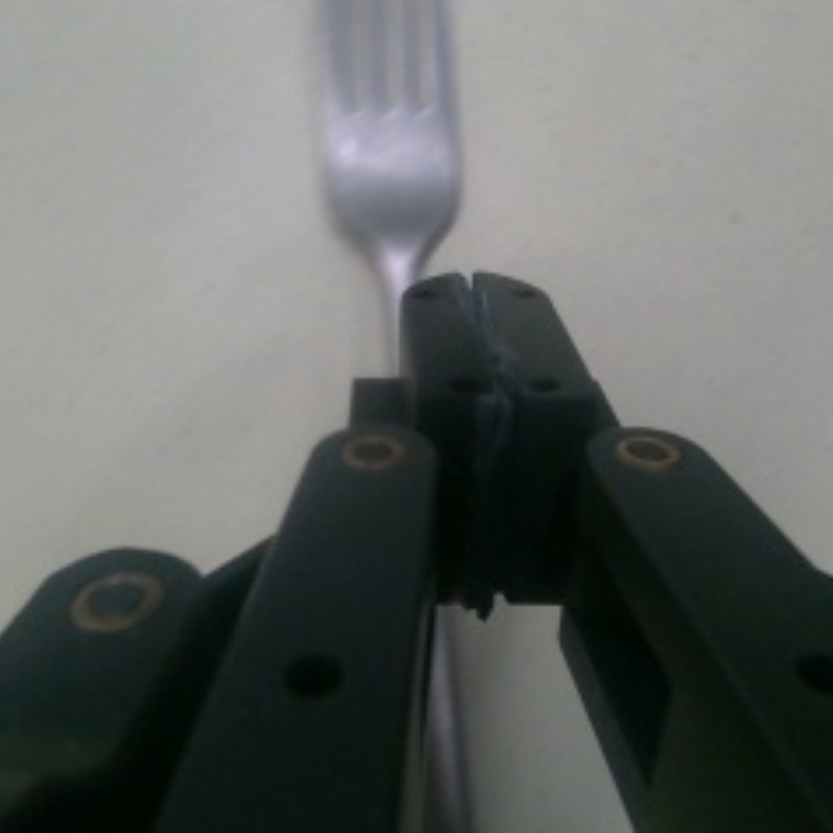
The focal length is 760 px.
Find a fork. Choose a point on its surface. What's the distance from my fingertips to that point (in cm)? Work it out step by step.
Where the fingertips would meet: pixel (450, 380), depth ≈ 10.8 cm
Fork: pixel (393, 169), depth ≈ 13.2 cm
Forward = object depth − fingertip depth = 13.2 − 10.8 = 2.4 cm
Right of the fingertips ≈ -0.9 cm
Down from the fingertips ≈ -3.8 cm
Distance = √(forward² + right² + down²) = √(2.4² + (-0.9)² + (-3.8)²) = 4.6 cm
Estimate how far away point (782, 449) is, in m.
0.136
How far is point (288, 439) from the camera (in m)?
0.127
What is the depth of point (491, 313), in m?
0.101
